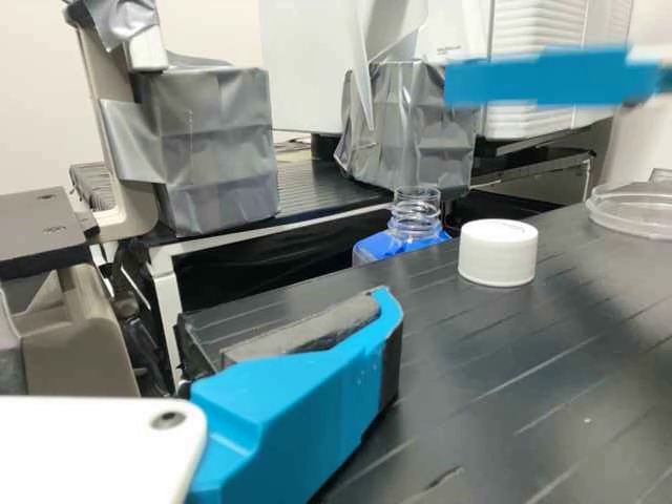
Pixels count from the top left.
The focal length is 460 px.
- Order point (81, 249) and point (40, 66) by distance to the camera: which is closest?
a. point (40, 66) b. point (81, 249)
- b
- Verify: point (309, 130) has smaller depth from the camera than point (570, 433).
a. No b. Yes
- a
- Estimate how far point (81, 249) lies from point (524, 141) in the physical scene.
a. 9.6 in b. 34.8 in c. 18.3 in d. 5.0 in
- c
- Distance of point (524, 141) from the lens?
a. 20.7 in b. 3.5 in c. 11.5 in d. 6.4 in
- a
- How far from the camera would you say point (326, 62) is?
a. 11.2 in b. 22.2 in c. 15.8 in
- b
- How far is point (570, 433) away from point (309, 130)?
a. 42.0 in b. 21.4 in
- b
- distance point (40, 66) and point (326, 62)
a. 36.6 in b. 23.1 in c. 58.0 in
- b
